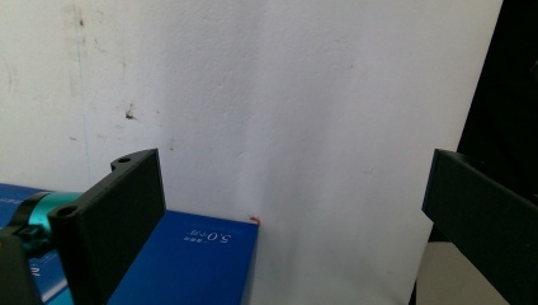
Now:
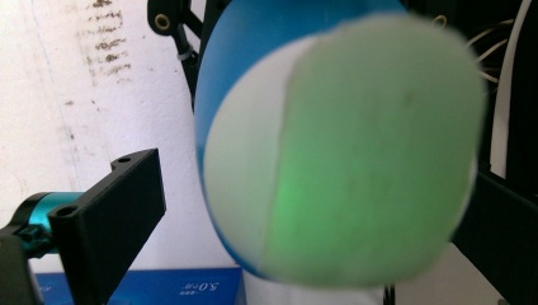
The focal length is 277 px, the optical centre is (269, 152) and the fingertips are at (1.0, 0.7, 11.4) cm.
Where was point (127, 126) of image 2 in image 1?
[153, 23]
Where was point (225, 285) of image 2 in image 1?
[238, 239]
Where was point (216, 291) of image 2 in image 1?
[227, 244]
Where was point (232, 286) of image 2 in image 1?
[247, 243]
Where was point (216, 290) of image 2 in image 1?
[227, 243]
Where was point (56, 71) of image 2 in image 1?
out of view
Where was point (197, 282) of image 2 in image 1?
[205, 231]
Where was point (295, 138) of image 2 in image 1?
out of view
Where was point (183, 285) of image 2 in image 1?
[188, 230]
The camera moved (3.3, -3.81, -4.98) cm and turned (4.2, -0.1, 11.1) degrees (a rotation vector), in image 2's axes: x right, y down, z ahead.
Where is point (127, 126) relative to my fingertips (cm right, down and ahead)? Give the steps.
Same point in image 1: (153, 23)
Lens distortion: small
With the camera's turn undone = (153, 23) rotated by (-4.2, 0.1, -11.1) degrees = (137, 71)
Parallax in y = 71 - 126 = -55 px
Pixels from centre = 71 - 152 = -81 px
Depth = (focal length × move down - pixels from centre × move ahead) / parallax = (277 × (-3.81) - (-81) × (-4.98)) / (-55) = (-1055.37 - 403.38) / (-55) = -1458.75 / (-55) = 26.5 cm
Right of the camera = (x - centre x) × depth / focal length = (127 - 269) × 26.5 / 277 = -13.6 cm
Down from the camera = (y - centre y) × depth / focal length = (126 - 152) × 26.5 / 277 = -2.5 cm
From the fingertips = (right, down, depth) - fingertips = (-13.6, -2.5, 26.5) - (1.0, 0.7, 11.4) = (-14.6, -3.2, 15.1) cm
Would closing now pinch that exact spot? no
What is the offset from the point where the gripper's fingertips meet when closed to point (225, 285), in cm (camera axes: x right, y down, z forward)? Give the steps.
Same point in image 1: (238, 239)
Lens distortion: small
With the camera's turn undone = (238, 239) rotated by (-4.2, 0.1, -11.1) degrees = (257, 266)
Parallax in x = 257 - 225 = 32 px
Pixels from centre = 257 - 269 = -12 px
Depth = (focal length × move right - pixels from centre × move ahead) / parallax = (277 × 3.3 - (-12) × (-4.98)) / 32 = (914.1 - 59.76) / 32 = 854.34 / 32 = 26.7 cm
Right of the camera = (x - centre x) × depth / focal length = (225 - 269) × 26.7 / 277 = -4.2 cm
Down from the camera = (y - centre y) × depth / focal length = (285 - 152) × 26.7 / 277 = 12.8 cm
From the fingertips = (right, down, depth) - fingertips = (-4.2, 12.8, 26.7) - (1.0, 0.7, 11.4) = (-5.2, 12.1, 15.3) cm
Would closing now pinch that exact spot? no
